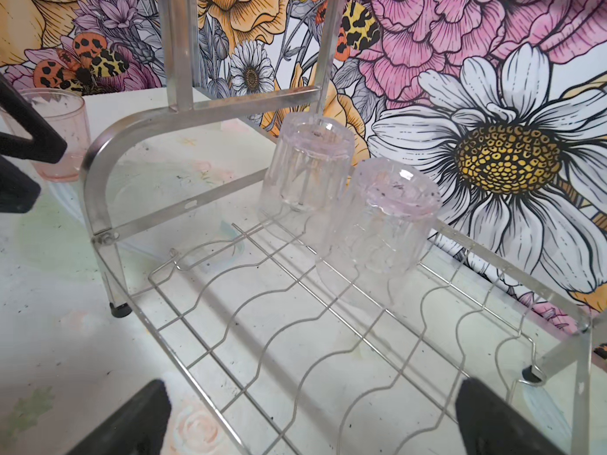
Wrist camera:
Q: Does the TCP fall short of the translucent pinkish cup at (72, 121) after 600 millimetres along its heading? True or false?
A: false
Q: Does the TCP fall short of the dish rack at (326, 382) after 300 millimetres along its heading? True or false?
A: false
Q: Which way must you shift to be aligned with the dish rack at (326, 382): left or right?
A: From what I can see, right.
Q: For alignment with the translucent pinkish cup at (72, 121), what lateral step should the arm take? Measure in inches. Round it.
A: 10 inches left, more or less.
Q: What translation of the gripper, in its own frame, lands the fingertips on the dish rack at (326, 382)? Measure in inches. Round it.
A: The gripper should go 1 inch right, 5 inches down and 4 inches forward.
